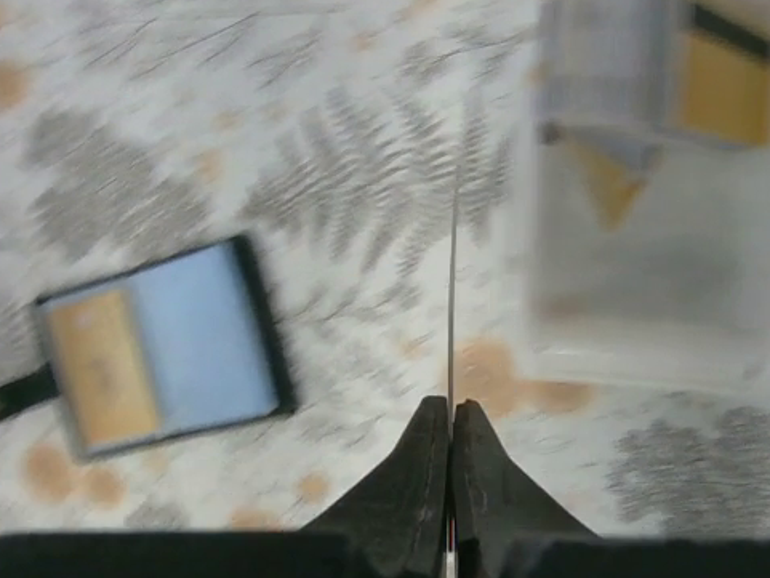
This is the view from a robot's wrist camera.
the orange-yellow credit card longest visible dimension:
8.9 cm
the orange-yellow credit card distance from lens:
40.5 cm
